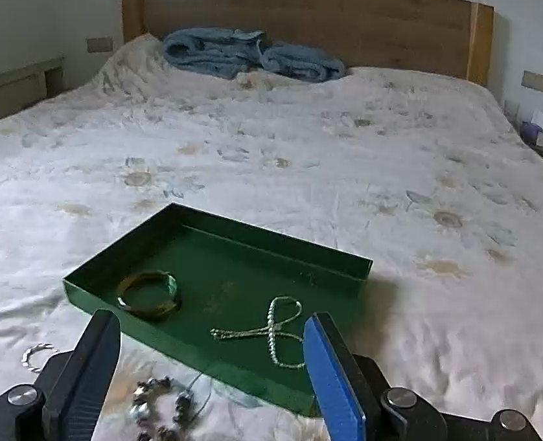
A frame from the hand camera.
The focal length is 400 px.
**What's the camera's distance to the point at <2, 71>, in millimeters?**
1544 mm from the camera.

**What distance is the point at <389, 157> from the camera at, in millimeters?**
914 mm from the camera.

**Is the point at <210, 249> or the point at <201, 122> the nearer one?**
It's the point at <210, 249>.

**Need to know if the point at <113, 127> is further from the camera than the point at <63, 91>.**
nope

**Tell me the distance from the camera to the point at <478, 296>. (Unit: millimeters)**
I'd estimate 471 mm.

